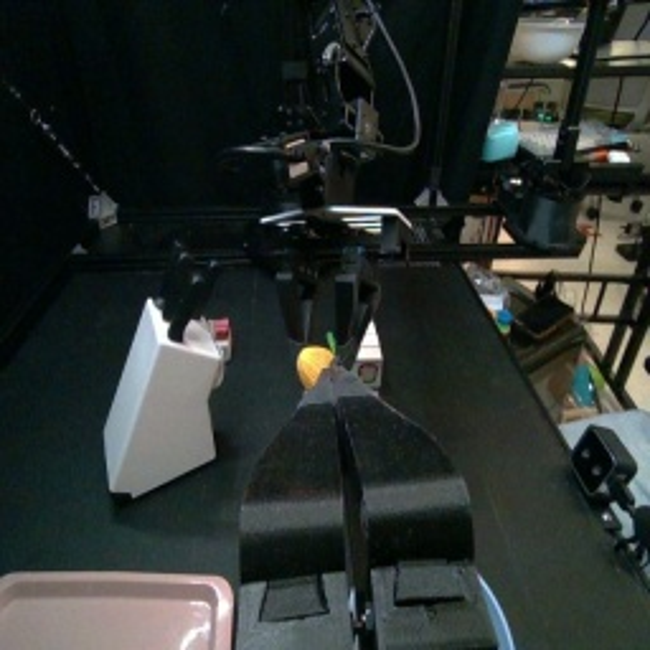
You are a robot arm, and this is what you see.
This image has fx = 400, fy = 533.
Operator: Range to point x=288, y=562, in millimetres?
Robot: roughly 70 mm
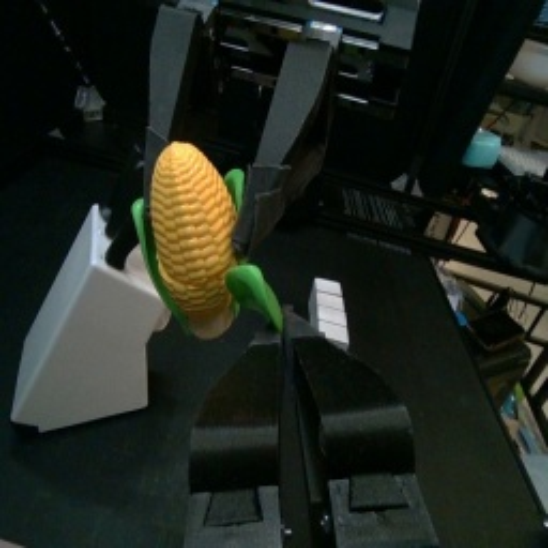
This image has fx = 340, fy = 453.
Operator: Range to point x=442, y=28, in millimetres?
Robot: roughly 622 mm
